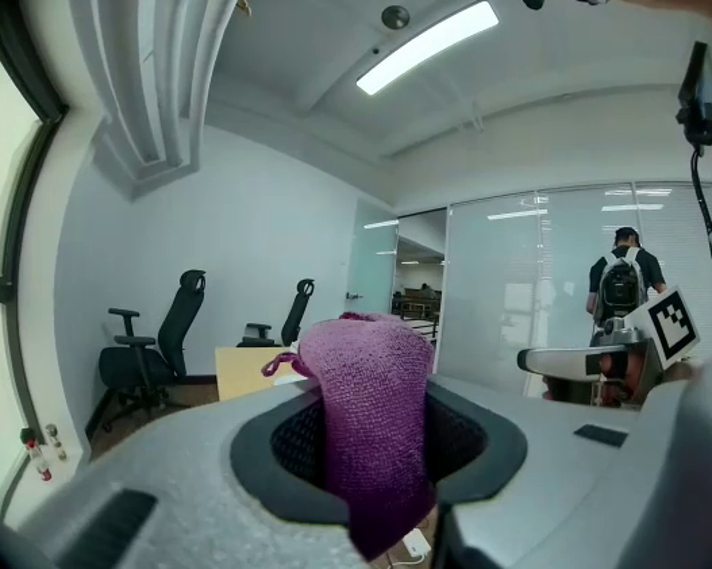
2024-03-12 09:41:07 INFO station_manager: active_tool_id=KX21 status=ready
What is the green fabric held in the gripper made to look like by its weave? The fabric held in the gripper is purple, not green.
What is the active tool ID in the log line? The active tool ID is KX21.
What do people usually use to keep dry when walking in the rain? An umbrella or a raincoat
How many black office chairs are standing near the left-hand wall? There are two black office chairs.
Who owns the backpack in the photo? I can't tell from the photo who owns the backpack.
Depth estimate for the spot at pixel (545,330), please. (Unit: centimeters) It's about 158 centimetres away.
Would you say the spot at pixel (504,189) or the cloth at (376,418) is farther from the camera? The spot at pixel (504,189) is deeper.
